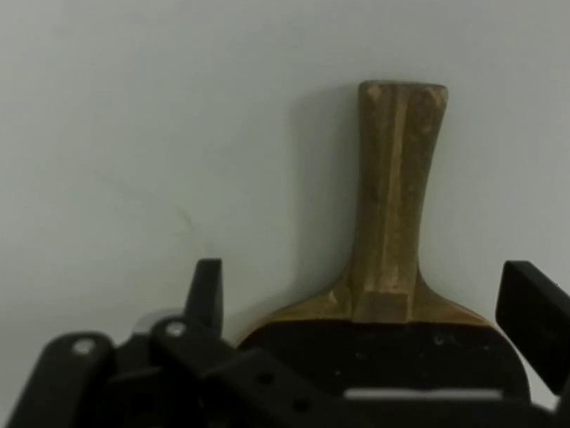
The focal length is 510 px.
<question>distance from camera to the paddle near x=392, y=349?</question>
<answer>21.8cm</answer>
